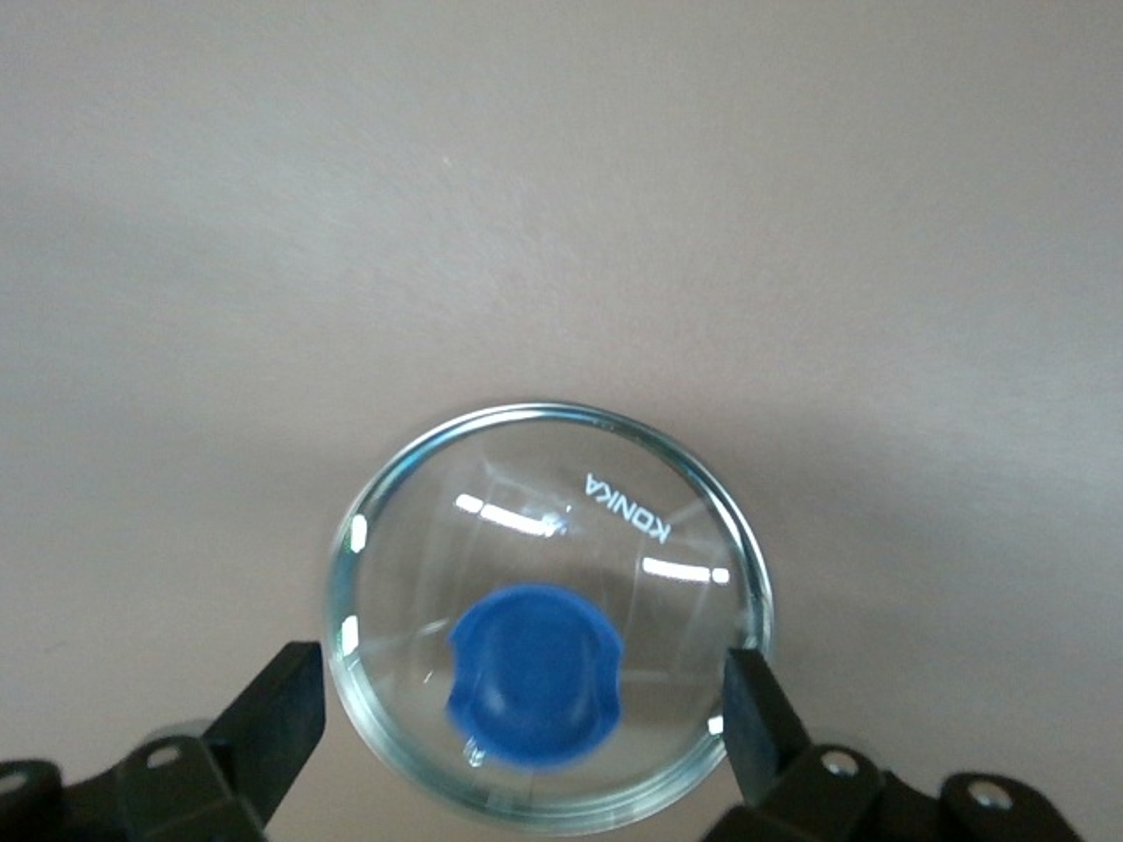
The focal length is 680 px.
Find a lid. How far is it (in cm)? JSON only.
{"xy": [520, 711], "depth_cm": 21.8}
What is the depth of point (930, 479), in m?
0.260
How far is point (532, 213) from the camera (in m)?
0.256
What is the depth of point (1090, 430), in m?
0.255
